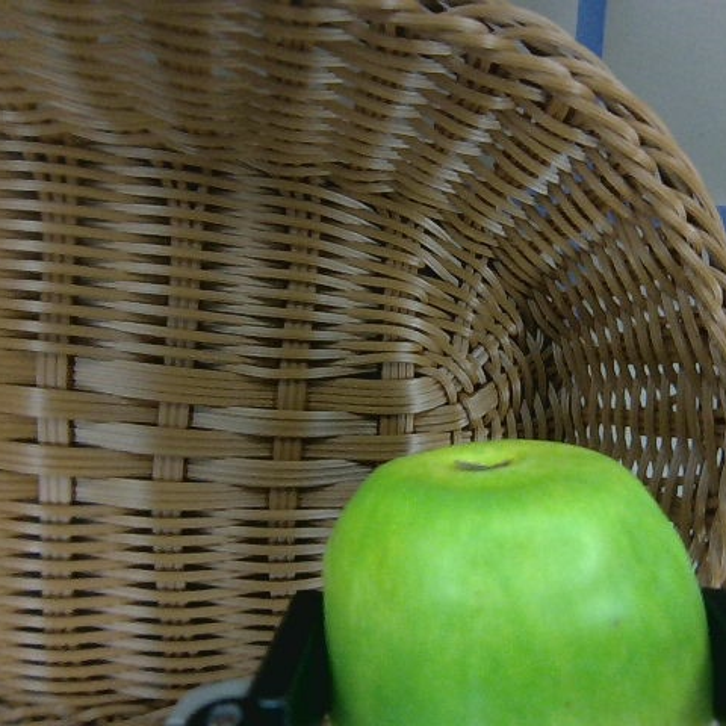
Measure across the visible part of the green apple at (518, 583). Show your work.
Physical size ≈ 7.6 cm
Edges: (324, 583), (698, 583)
Size in the image = 698 - 324 = 374 px
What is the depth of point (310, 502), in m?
0.22
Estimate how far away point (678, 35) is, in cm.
25.1
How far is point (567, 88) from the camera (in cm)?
17.0
